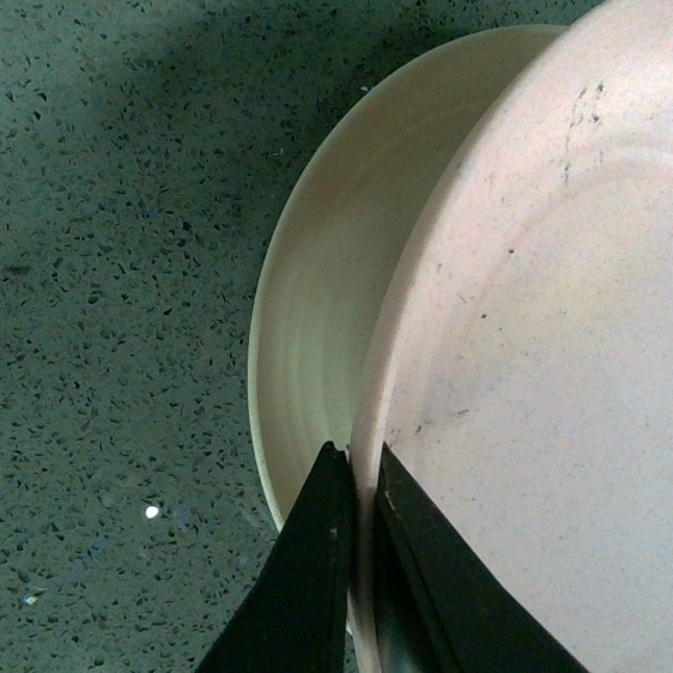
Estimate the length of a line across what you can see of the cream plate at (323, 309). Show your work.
Real size ≈ 13.4 cm
Edge pixels: (253, 446), (465, 37)
Size in pixels = √((465 - 253)² + (446 - 37)²) = 461 px
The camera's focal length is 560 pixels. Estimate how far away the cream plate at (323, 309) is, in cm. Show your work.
Depth = focal length × real size / size in pixels = 560 × 13.4 / 461 = 16.3 cm
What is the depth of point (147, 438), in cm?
17.6
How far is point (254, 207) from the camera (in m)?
0.18
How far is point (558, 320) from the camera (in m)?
0.13
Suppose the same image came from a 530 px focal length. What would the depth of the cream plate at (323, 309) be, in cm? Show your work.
Depth = focal length × real size / size in pixels = 530 × 13.4 / 461 = 15.4 cm
